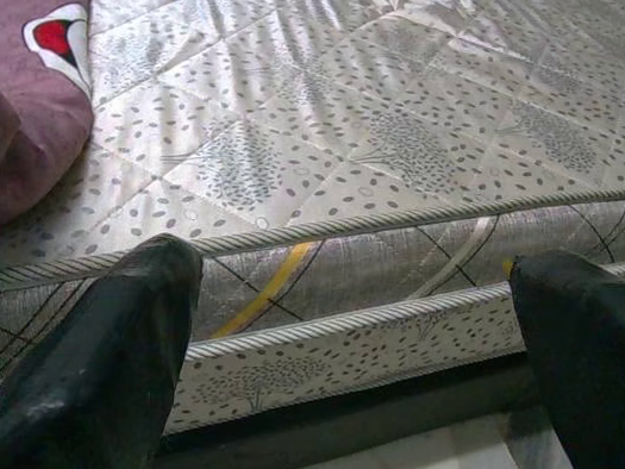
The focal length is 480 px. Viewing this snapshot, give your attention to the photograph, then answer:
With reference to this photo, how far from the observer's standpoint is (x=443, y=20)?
2.017ft

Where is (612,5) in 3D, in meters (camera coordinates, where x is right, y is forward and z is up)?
(0.472, 0.763, 0.360)

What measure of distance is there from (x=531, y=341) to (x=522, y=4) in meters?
0.745

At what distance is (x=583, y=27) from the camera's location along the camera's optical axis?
67.2 cm

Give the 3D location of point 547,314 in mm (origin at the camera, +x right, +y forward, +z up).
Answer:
(42, 86, -14)

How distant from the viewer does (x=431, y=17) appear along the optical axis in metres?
0.618

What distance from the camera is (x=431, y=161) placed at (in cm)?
41.2

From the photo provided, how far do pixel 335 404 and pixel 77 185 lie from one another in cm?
31.3

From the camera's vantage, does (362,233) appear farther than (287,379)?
No

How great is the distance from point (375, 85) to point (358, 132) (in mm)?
87

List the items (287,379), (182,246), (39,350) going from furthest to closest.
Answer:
(287,379) > (182,246) > (39,350)

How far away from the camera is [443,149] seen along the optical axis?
42.7 centimetres

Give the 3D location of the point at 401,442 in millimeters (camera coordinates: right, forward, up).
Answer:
(126, 679, -293)

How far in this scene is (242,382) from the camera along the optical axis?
380 millimetres

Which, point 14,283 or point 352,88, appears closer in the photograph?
point 14,283

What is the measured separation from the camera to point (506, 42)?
1.970 ft

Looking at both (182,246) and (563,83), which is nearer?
(182,246)

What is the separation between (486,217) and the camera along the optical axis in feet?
1.244

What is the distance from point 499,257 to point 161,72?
0.340m

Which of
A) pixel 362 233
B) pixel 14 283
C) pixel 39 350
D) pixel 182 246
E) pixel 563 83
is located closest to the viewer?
pixel 39 350

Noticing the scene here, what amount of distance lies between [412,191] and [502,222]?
0.076 metres

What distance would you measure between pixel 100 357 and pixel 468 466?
2.399 ft

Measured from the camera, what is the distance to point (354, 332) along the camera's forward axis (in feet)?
1.240
